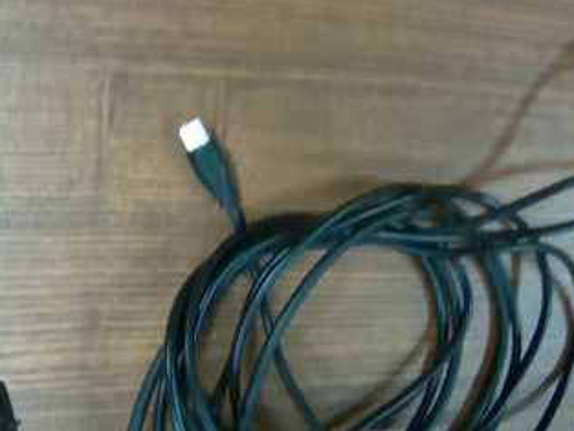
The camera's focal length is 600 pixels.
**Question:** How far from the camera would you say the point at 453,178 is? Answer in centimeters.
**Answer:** Depth: 21.9 centimeters.

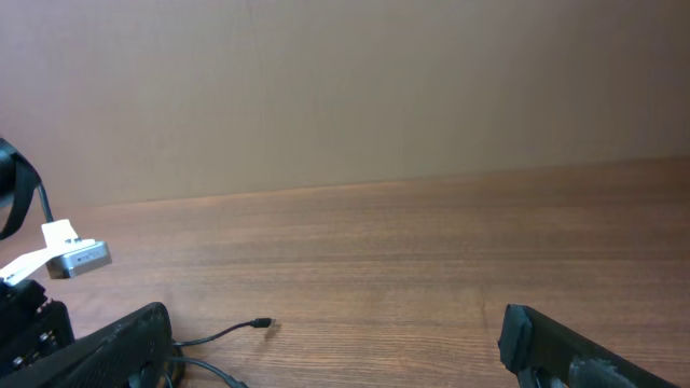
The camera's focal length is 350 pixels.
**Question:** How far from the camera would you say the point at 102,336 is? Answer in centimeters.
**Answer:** Depth: 7.0 centimeters.

